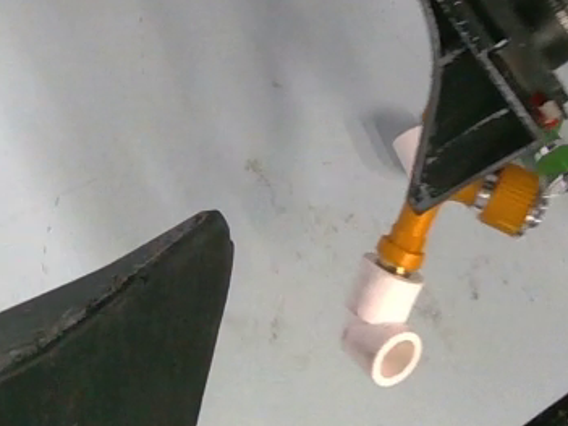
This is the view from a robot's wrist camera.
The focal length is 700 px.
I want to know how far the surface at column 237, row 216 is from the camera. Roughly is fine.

Estimated at 0.54m.

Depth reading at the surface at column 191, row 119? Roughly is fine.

Close to 0.56m.

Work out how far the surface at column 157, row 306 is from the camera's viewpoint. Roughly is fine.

About 0.12m.

